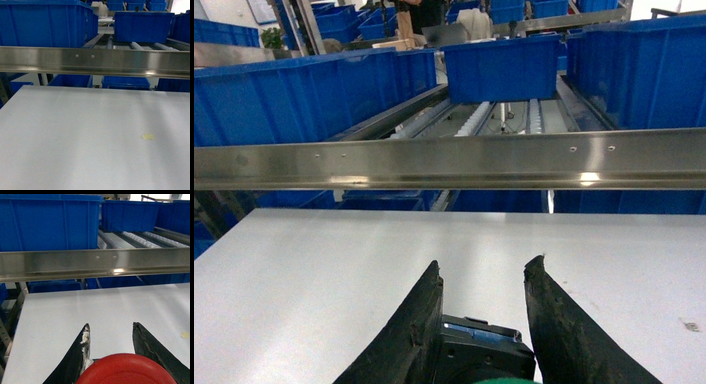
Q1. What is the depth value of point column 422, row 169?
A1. 57.5 centimetres

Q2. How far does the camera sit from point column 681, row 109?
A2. 46.9 centimetres

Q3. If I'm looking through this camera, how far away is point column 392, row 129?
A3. 86.4 centimetres

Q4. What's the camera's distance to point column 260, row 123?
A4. 61.4 centimetres

